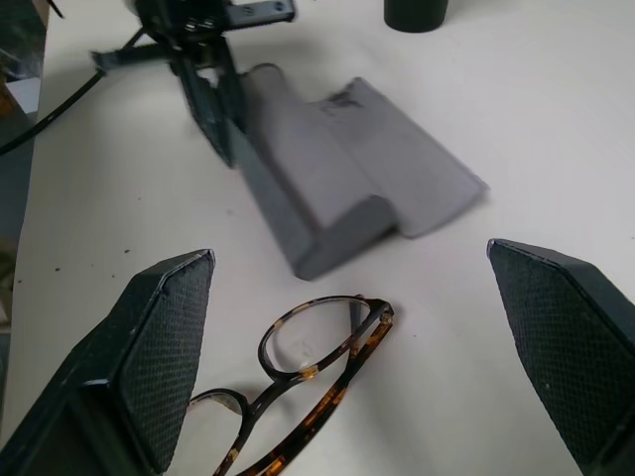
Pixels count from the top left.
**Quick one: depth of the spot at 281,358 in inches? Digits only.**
7.0

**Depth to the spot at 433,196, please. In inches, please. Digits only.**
9.3

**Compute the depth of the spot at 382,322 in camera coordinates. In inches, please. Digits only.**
7.2

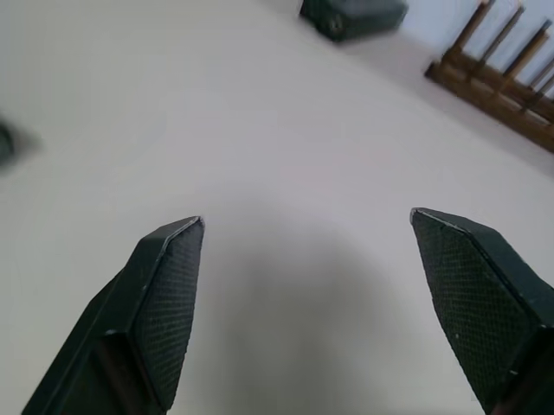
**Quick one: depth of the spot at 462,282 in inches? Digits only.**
3.0

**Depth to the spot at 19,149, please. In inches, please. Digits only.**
7.7

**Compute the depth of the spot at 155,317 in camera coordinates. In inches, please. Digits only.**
2.6

